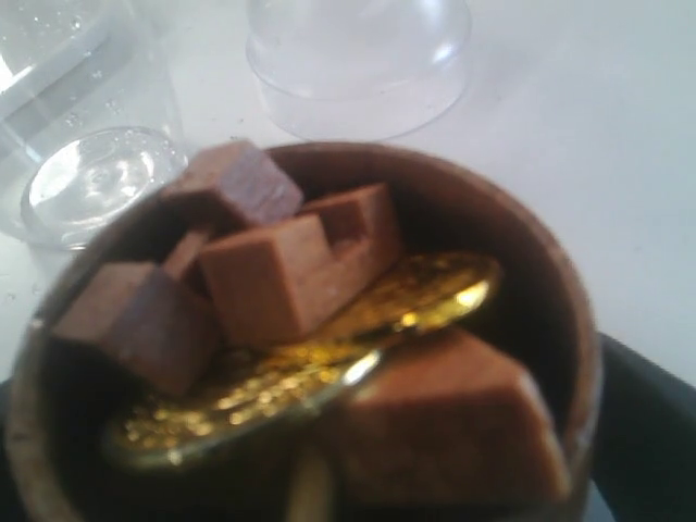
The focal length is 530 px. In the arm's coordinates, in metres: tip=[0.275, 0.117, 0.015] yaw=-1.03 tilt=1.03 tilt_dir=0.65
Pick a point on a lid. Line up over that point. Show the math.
Lid: at (359, 60)
Going straight down, the gripper lands at: (364, 420)
Error right in the picture ≈ 0.004 m
Error up in the picture ≈ 0.117 m
Picture right, in the arm's axes = (cos(yaw), sin(yaw)) = (cos(-1.03), sin(-1.03)) = (0.515, -0.857)
Picture up, in the arm's axes = (-sin(yaw), cos(yaw)) = (0.857, 0.515)
Move = error right × picture right + error up × picture up = 0.004 × (0.515, -0.857) + 0.117 × (0.857, 0.515) = (0.102, 0.057) m
New position = tip + move = (0.275, 0.117) + (0.102, 0.057) = (0.377, 0.174) m
Length of the move = √(0.102² + 0.057²) = 0.117 m
Lined up before the move (within 0.02 m)? 0.117 ≥ 0.02, so no
